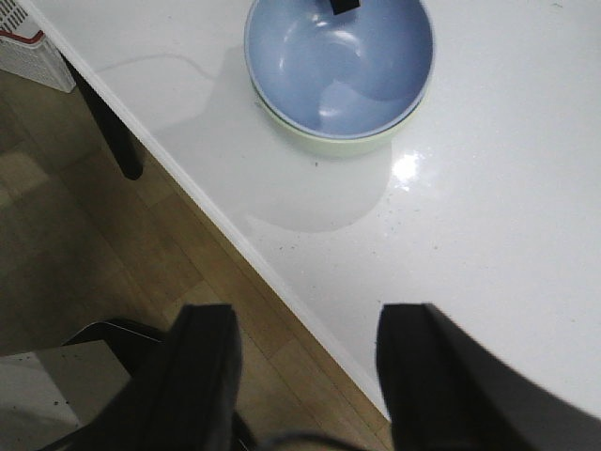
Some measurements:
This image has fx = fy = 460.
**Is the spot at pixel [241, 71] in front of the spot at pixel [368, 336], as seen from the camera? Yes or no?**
no

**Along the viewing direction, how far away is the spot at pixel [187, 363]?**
around 3.5 inches

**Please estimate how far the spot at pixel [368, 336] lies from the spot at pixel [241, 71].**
around 10.0 inches

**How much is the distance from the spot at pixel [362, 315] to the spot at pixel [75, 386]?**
around 21.7 inches

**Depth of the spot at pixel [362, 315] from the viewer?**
around 12.9 inches

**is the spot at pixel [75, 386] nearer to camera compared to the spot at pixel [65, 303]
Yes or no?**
yes

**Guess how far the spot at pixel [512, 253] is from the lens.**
around 13.9 inches

